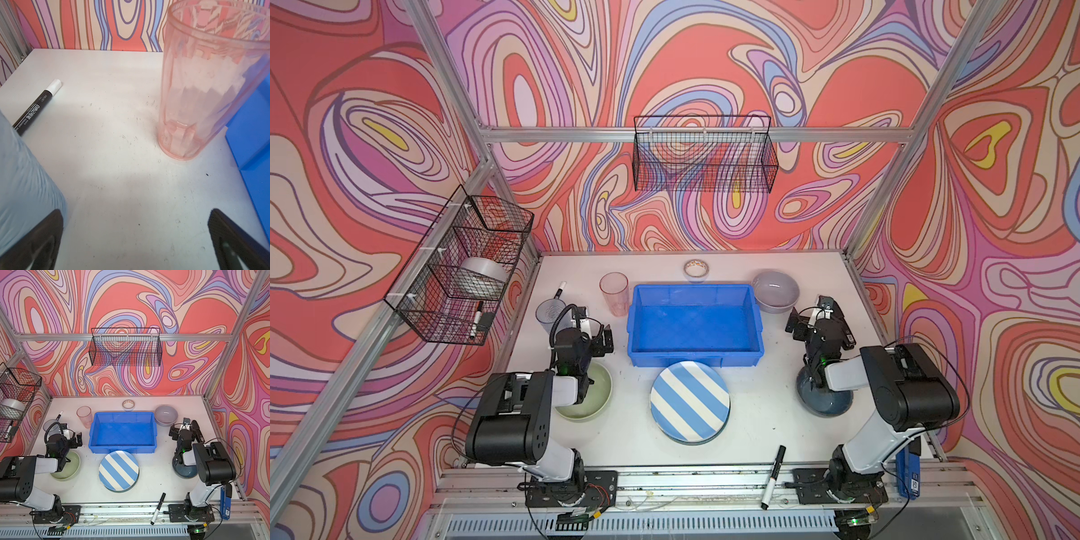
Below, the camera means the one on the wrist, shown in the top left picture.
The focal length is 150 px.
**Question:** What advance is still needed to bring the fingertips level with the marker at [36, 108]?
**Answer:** 0.159 metres.

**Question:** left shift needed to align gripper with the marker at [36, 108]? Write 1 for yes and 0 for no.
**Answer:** 1

